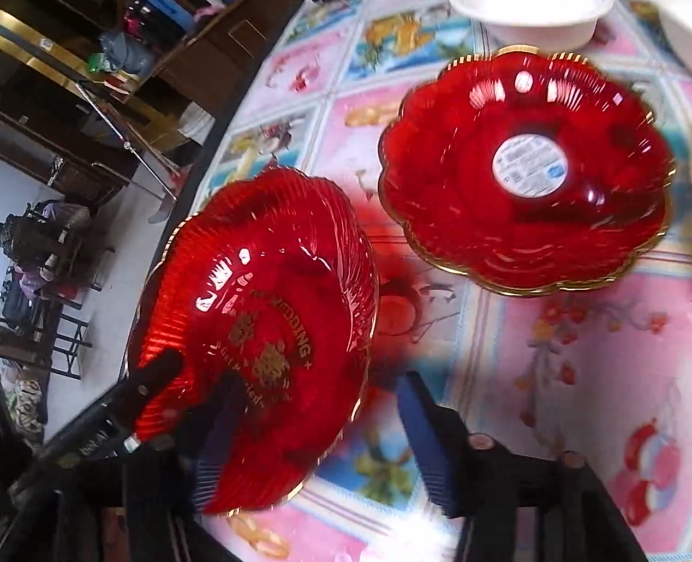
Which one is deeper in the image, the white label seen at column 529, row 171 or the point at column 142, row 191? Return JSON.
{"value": "point at column 142, row 191"}
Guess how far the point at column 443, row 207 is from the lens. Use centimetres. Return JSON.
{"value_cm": 17.5}
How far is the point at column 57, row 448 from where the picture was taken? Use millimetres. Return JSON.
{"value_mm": 93}
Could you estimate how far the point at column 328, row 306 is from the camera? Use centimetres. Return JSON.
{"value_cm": 19.4}
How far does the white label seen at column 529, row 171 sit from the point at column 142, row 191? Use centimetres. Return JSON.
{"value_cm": 321.2}
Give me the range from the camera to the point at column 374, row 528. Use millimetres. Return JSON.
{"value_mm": 130}
